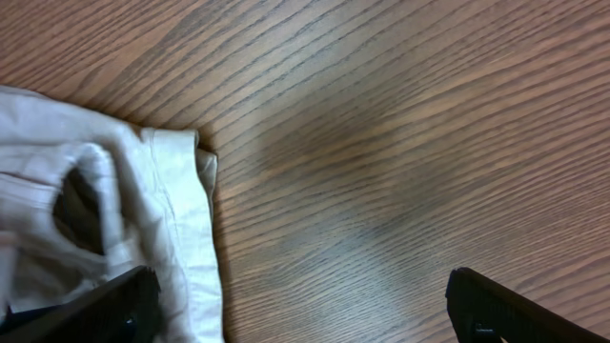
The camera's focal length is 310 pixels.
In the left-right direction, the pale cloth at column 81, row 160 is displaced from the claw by 15.8 centimeters to the left.
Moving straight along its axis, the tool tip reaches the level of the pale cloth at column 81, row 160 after 12.9 centimeters.
